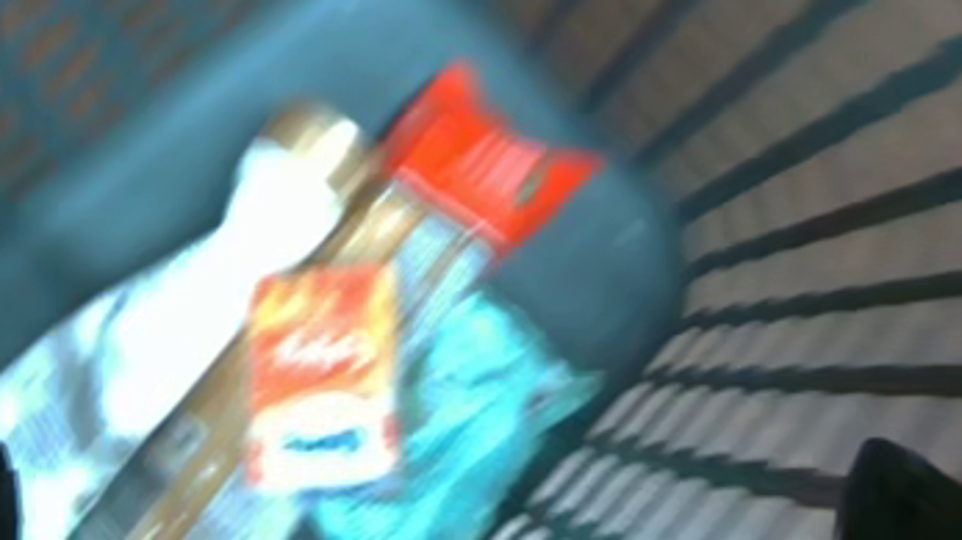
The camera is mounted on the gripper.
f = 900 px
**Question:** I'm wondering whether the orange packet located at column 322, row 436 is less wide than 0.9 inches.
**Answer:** no

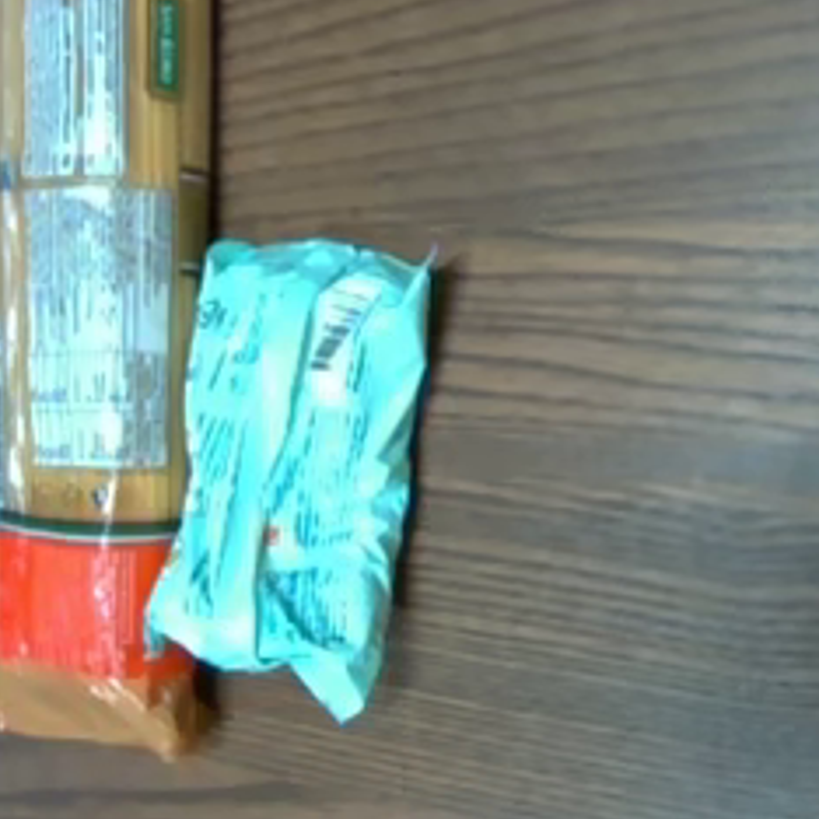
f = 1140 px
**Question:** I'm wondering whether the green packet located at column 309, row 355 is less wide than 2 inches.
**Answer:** no

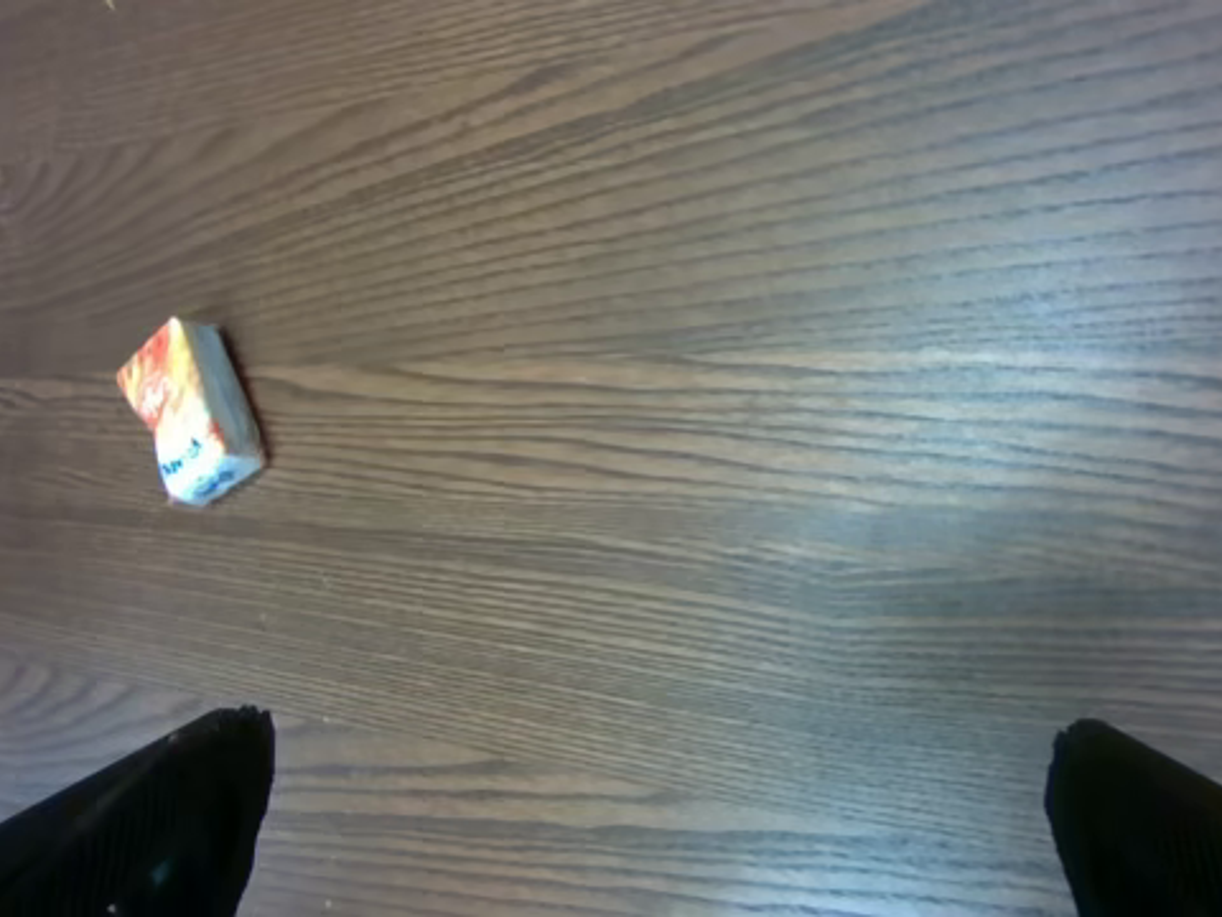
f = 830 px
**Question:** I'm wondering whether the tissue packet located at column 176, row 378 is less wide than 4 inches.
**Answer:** yes

